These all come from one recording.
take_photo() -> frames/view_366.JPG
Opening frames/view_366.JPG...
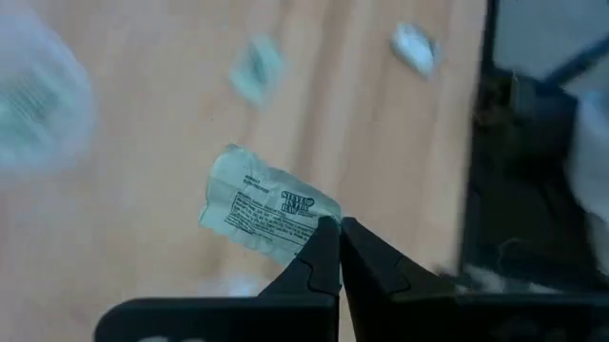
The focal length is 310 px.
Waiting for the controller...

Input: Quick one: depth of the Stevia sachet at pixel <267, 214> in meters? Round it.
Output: 0.11 meters
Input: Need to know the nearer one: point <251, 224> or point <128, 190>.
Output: Point <251, 224>
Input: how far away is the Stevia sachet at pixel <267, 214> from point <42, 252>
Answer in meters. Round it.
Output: 0.22 meters
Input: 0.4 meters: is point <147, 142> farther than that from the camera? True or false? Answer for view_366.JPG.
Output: False
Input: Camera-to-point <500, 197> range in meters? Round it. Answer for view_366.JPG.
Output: 0.32 meters
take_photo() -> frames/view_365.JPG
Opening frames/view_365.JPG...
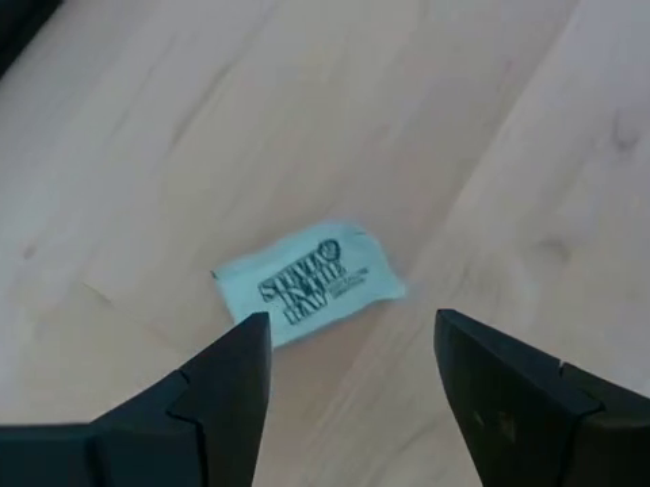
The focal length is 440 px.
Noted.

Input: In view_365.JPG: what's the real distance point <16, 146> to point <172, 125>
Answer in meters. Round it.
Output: 0.05 meters
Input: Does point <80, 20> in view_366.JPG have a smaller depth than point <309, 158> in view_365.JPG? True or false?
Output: False
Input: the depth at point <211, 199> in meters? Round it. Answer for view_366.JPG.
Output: 0.11 meters
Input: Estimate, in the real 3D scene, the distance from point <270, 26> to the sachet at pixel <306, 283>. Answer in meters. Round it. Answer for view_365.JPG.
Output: 0.09 meters
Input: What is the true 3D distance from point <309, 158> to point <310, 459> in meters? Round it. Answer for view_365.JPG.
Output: 0.10 meters
